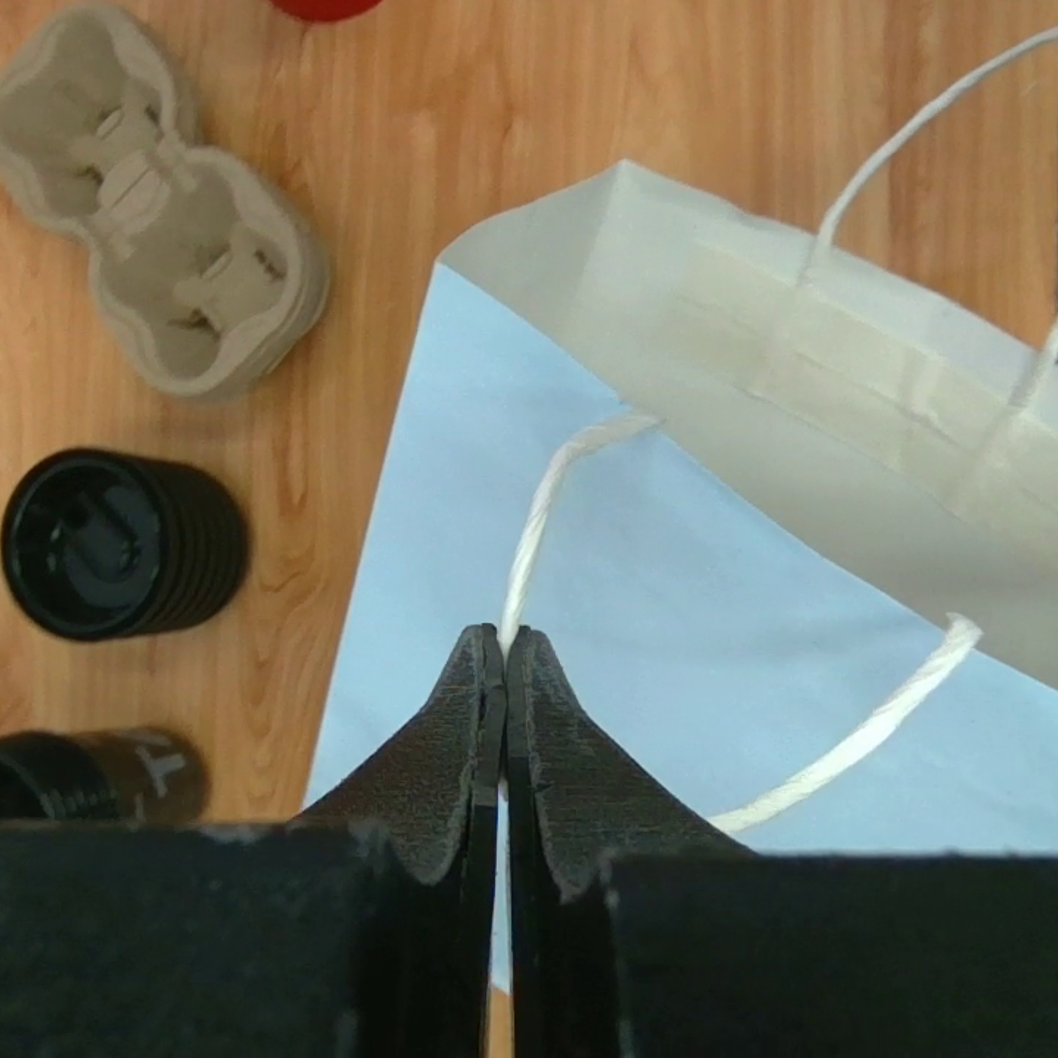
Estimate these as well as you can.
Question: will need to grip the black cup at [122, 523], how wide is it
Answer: 11.3 centimetres

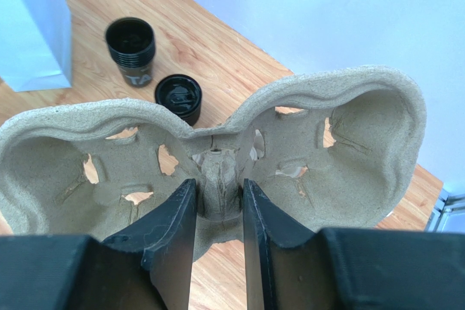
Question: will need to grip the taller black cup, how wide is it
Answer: 7.9 centimetres

